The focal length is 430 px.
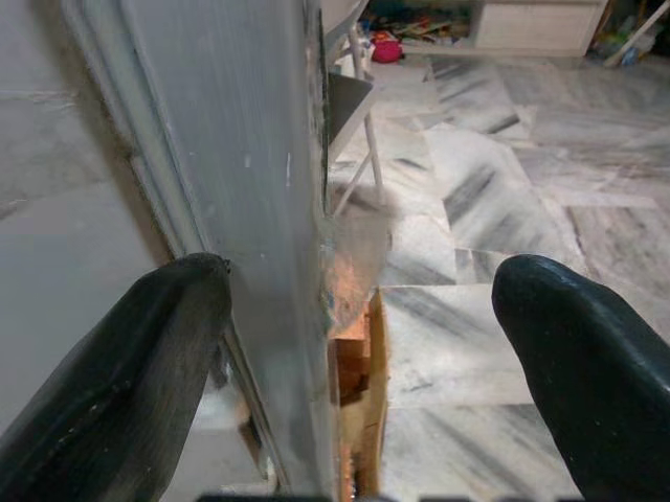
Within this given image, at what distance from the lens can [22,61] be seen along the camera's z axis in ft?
0.246

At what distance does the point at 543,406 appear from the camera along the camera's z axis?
83 mm

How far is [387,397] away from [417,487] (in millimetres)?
173

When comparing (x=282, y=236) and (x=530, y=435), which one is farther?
(x=530, y=435)

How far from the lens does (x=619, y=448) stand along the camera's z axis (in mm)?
63

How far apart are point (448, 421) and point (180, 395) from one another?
34.86 inches

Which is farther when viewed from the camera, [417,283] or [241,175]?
[417,283]

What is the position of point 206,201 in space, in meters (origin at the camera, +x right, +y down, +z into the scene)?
(-0.030, -0.011, 0.097)

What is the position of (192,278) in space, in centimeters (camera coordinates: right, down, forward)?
(-2.8, 0.5, 8.2)

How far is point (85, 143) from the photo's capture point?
3.42 inches

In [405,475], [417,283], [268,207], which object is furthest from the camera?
[417,283]

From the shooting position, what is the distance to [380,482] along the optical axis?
31.61 inches

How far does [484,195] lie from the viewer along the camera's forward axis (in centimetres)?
130.0

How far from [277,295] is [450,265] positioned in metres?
1.029

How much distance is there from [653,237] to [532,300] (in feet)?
4.504

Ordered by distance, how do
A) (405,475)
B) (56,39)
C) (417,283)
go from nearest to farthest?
(56,39) < (405,475) < (417,283)

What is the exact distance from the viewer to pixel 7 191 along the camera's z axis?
0.089 m

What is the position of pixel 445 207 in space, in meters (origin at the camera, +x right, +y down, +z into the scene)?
(0.310, -0.130, 1.257)

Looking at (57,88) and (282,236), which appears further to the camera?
(282,236)

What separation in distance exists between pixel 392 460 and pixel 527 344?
2.728ft

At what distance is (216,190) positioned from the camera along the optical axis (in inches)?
3.74

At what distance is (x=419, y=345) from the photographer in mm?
961

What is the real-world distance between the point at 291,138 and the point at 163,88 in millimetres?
26
